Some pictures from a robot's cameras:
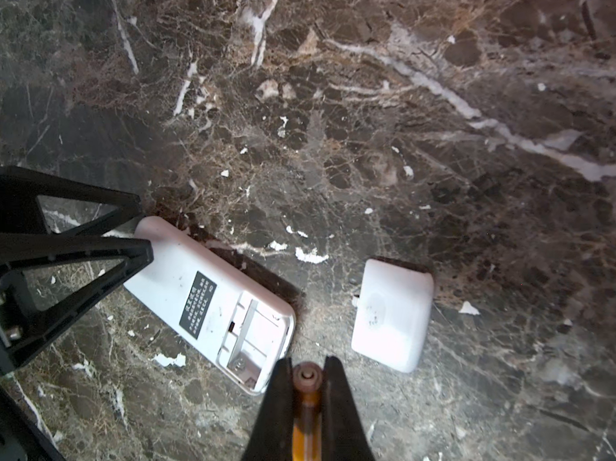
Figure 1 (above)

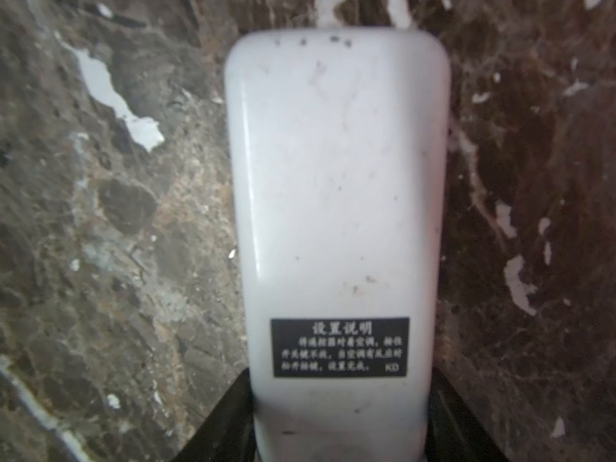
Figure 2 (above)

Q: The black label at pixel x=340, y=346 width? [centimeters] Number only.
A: 1.6
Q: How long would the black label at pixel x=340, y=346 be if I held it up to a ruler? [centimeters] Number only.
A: 3.6
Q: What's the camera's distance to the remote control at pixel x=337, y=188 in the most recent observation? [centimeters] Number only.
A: 6.4
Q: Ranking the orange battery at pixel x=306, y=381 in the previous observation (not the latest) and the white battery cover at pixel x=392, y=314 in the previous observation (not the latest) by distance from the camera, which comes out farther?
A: white battery cover
